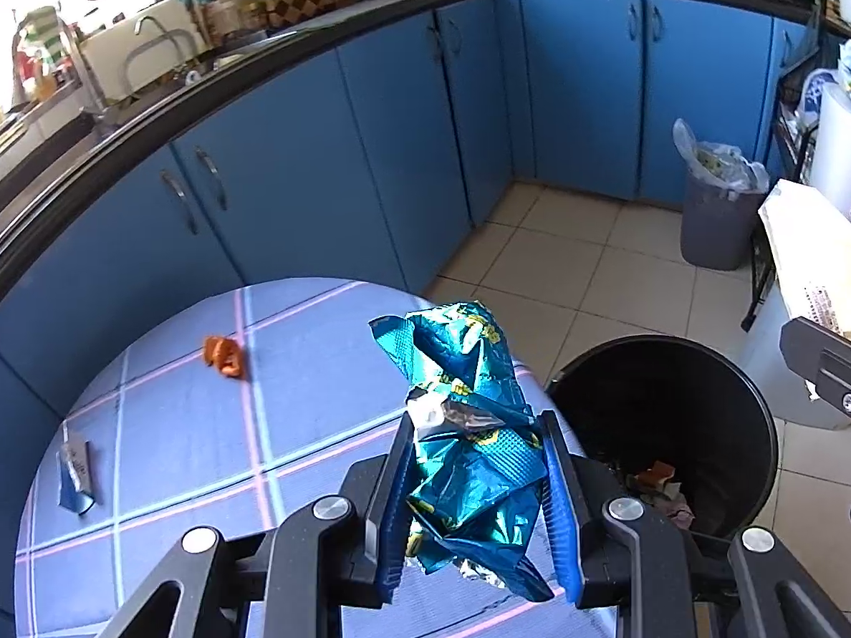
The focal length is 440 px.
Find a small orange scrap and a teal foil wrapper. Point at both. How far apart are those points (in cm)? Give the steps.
Small orange scrap: pixel (223, 351), depth ~ 34.1 cm
Teal foil wrapper: pixel (473, 500), depth ~ 8.6 cm
Difference across the image ~ 22.2 cm
Depth difference = 34.1 - 8.6 = 25.5 cm
Straight-line distance = sqrt(difference across the image**2 + depth difference**2) = sqrt(22.2**2 + 25.5**2) = 33.8 cm
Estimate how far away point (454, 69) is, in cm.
101.2
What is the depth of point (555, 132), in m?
1.350
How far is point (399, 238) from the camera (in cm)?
103.8
